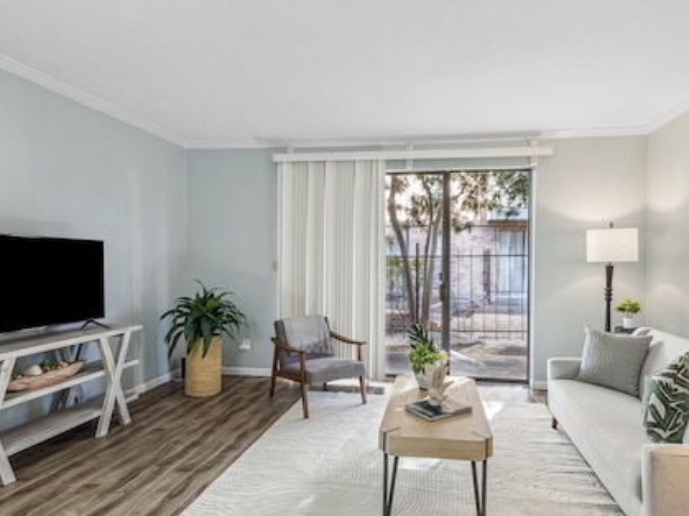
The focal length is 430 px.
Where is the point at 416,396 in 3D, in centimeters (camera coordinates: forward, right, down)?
(270, 48, 90)

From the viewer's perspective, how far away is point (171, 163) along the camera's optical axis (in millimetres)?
4875

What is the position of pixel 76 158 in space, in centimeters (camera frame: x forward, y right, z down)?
(377, -215, -81)

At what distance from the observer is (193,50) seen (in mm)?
2842

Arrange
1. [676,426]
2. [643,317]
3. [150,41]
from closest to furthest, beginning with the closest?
[676,426], [150,41], [643,317]

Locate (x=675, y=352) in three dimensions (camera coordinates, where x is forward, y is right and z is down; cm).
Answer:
(259, 219, 63)

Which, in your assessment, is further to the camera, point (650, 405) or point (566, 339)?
point (566, 339)

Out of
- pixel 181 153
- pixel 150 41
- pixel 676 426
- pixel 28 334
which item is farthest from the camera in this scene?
pixel 181 153

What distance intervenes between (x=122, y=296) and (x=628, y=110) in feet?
16.0

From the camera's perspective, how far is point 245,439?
3263 millimetres

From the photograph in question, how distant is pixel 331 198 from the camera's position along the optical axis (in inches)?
186

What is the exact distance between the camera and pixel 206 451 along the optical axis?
3.11m

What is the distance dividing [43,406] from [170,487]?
1516 mm

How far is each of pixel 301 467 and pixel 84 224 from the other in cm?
270

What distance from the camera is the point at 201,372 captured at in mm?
4288

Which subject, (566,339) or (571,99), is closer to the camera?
(571,99)

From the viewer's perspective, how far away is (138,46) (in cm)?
284

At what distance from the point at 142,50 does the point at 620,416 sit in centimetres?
373

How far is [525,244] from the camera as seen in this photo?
173 inches

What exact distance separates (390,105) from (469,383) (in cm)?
234

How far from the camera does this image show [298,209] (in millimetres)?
4822

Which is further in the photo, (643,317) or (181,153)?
(181,153)

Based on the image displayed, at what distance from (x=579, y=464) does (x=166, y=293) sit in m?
4.15
